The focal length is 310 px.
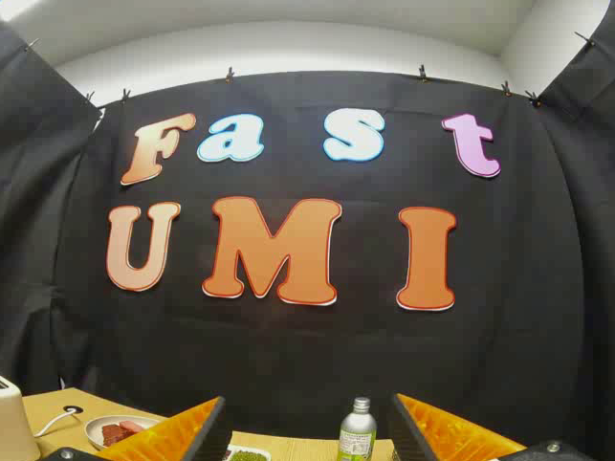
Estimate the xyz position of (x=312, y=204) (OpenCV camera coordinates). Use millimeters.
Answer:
(13, -84, 866)

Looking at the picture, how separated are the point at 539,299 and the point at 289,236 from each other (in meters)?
0.756

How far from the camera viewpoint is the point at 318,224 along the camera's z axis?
84.1 cm

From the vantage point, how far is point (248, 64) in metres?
1.247

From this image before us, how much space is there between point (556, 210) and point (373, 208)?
628mm

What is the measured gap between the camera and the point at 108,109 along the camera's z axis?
1.225m

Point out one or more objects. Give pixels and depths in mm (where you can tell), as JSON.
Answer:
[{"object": "green label", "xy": [356, 439], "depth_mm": 366}, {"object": "white cord", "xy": [57, 418]}]

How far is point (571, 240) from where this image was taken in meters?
0.743

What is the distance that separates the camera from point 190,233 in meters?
0.890

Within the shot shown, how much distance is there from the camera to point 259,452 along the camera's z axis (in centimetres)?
43.6

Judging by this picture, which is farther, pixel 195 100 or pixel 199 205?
pixel 195 100

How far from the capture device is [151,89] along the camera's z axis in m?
1.266

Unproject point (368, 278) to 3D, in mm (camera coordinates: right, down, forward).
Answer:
(157, 140, 783)

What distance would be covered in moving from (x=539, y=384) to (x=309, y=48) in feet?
5.788

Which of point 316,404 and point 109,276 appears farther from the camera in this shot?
point 109,276

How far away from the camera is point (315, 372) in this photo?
0.709 m

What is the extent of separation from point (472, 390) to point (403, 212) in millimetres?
603

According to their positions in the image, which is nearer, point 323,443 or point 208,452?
point 208,452
